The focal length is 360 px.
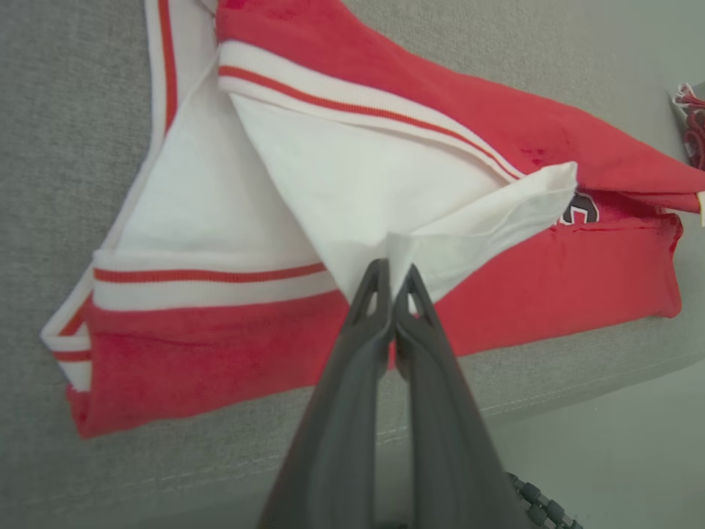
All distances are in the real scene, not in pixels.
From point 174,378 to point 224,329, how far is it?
0.072 feet

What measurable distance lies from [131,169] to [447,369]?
4.77 inches

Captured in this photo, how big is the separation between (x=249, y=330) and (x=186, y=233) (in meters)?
0.040

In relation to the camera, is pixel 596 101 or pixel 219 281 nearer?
pixel 219 281

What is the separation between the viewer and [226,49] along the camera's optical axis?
0.127 m

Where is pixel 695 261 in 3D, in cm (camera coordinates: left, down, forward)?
(-40.2, -0.3, 37.7)

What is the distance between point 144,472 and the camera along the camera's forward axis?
0.433ft

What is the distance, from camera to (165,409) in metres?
0.123

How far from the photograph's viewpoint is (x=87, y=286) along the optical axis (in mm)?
117

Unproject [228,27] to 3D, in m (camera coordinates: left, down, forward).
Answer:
(0.045, -0.086, 0.128)

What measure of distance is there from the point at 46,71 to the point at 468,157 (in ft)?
0.549

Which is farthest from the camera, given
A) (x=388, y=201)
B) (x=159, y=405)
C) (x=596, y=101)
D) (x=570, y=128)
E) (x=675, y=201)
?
(x=596, y=101)

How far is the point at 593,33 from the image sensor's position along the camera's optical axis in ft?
1.071

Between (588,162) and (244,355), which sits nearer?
(244,355)

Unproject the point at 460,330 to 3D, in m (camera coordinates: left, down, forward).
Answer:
(-0.056, 0.034, 0.180)

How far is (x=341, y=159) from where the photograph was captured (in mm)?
144

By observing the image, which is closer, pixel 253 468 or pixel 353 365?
pixel 353 365

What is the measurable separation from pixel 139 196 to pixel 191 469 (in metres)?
0.102

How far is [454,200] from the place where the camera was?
6.50 inches

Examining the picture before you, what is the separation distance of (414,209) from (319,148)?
48 millimetres

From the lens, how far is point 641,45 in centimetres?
41.1

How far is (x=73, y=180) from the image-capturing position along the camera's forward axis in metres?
0.118

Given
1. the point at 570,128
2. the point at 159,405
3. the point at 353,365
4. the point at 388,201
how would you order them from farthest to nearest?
the point at 570,128, the point at 388,201, the point at 159,405, the point at 353,365
